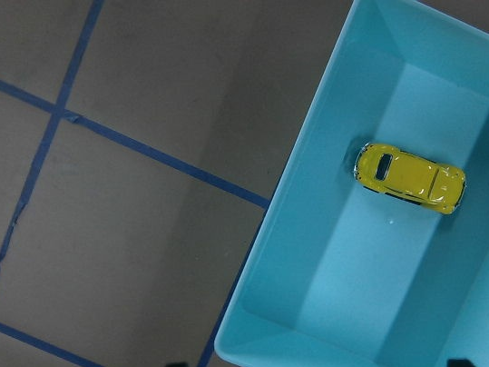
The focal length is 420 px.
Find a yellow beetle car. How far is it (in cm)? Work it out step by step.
Pixel: (387, 170)
Endpoints: (356, 159), (462, 194)
Apparent span = sqrt((462 - 356)^2 + (194 - 159)^2) = 112 px
Actual span: about 10.7 cm
Distance from the camera = focal length * actual span / apparent span = 420 * 10.7 / 112 = 40.1 cm
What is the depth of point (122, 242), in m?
0.45
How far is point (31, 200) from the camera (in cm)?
44.0
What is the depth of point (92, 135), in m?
0.43
